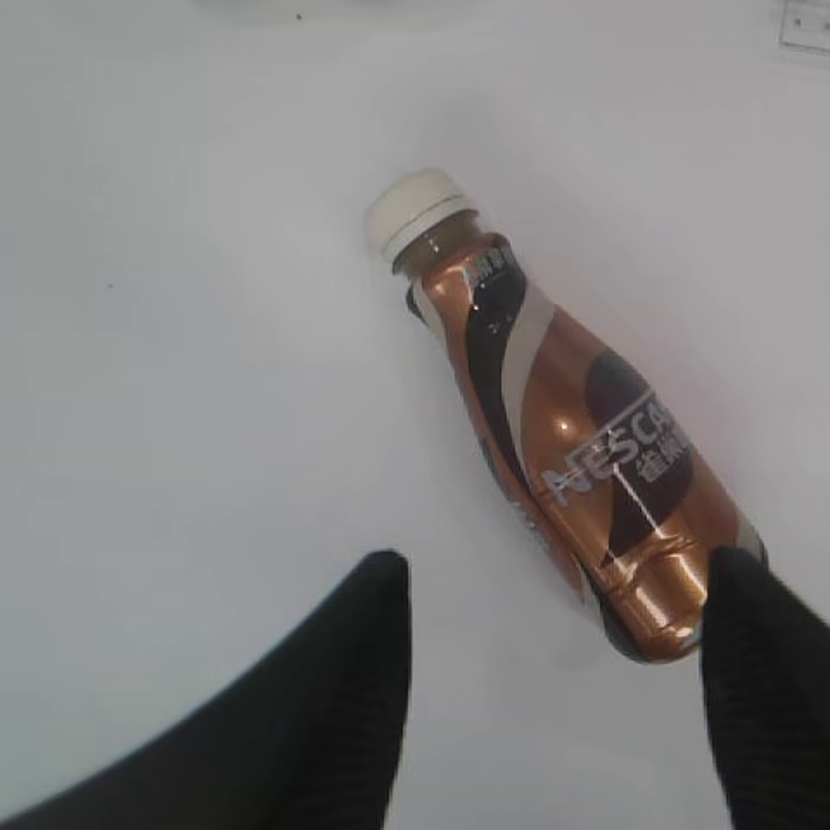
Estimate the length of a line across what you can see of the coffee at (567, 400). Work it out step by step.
Physical size ~ 5.1 cm
Edge pixels: (486, 459), (624, 360)
Size in the image = sqrt((624 - 486)**2 + (459 - 360)**2) = 170 px
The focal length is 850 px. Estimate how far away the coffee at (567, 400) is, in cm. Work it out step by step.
Distance = focal length * physical size / size in the image = 850 * 5.1 / 170 = 25.5 cm
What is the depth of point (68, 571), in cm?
29.2
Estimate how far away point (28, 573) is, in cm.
29.2
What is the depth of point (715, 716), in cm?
11.2
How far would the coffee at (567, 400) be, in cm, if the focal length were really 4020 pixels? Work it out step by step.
Distance = focal length * physical size / size in the image = 4020 * 5.1 / 170 = 120.6 cm
